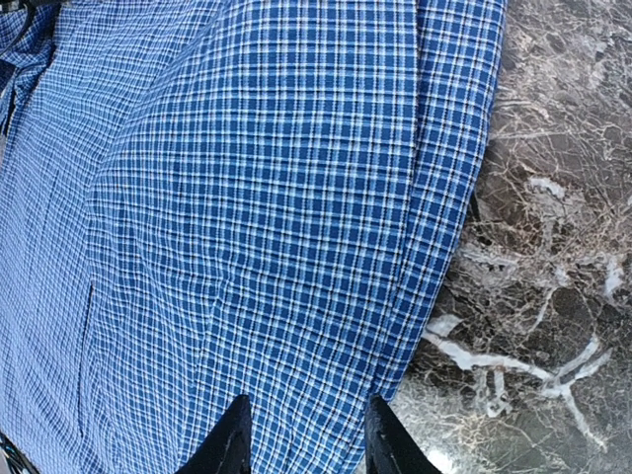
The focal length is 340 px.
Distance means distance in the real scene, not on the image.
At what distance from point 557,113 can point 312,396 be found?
5.98 inches

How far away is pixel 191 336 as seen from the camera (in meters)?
0.151

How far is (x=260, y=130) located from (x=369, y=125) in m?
0.044

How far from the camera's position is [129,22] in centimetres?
19.2

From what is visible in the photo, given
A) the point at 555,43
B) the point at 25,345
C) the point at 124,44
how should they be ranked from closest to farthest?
the point at 555,43, the point at 124,44, the point at 25,345

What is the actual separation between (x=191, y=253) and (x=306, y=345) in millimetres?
67

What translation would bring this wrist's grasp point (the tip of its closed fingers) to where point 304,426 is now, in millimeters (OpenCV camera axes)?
(-1, 26, 32)

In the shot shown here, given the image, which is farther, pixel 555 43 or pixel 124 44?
pixel 124 44

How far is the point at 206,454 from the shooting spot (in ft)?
0.202

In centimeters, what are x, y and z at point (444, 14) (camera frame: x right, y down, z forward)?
(5.4, -8.8, 10.5)

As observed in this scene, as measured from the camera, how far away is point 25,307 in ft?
0.764

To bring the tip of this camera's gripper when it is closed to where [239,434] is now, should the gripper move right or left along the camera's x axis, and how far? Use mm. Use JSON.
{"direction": "left", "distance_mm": 18}

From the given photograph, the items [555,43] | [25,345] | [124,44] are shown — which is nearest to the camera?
[555,43]

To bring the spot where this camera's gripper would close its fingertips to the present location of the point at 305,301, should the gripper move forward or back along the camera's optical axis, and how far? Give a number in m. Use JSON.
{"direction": "forward", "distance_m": 0.036}

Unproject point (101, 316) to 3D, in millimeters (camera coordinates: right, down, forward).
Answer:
(-130, 50, 182)

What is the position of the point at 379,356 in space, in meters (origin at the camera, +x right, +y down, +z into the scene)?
(0.026, 0.043, 0.116)

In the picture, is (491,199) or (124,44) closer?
(491,199)

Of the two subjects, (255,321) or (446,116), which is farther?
(255,321)

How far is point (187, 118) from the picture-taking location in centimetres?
13.9

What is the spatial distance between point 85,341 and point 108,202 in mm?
103

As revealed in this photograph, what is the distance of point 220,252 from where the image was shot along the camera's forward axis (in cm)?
14.5

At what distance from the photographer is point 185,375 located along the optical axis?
0.153 m

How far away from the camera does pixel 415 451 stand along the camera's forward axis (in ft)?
0.203

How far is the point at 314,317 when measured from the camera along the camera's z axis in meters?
0.128

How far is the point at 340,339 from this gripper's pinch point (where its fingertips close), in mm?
35

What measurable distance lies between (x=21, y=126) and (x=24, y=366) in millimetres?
251

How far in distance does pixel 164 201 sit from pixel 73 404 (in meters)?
0.195
